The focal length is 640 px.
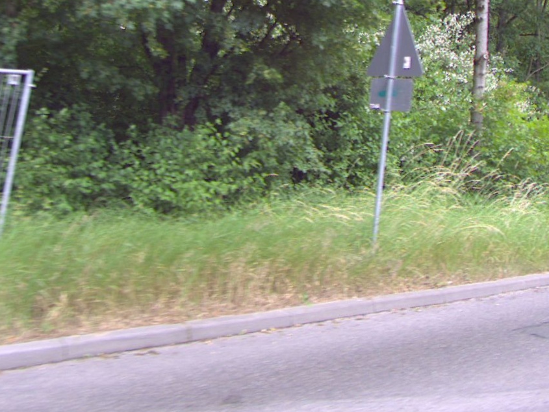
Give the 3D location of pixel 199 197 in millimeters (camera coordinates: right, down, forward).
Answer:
(-906, -101, 7608)

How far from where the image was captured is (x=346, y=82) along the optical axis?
11.3 meters

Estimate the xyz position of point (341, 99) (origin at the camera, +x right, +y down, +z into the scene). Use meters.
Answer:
(1.16, -1.83, 11.43)

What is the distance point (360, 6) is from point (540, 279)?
3.79 m

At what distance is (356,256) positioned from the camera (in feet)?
21.2

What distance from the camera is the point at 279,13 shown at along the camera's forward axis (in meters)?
8.29

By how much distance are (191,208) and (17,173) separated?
2.10 meters

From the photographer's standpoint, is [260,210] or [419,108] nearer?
[260,210]

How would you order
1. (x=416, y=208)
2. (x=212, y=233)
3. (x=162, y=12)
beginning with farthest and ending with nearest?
(x=416, y=208) → (x=162, y=12) → (x=212, y=233)

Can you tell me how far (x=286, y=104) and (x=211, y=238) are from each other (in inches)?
172

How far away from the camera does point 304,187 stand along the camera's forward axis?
32.1 ft

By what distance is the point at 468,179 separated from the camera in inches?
488

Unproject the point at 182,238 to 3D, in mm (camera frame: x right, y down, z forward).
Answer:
(-803, 270, 5486)

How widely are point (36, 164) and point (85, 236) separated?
1896 mm

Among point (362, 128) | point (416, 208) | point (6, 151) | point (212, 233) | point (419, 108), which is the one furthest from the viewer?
point (419, 108)

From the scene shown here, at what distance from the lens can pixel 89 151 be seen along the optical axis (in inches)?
314

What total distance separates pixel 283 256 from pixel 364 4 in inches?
144

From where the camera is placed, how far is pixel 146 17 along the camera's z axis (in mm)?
6605

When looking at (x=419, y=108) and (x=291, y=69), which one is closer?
(x=291, y=69)

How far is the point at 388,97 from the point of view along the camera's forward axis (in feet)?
22.6

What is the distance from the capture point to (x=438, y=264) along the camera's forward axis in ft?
24.0

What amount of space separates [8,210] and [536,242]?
20.6ft

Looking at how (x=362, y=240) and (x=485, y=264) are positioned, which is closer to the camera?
(x=362, y=240)
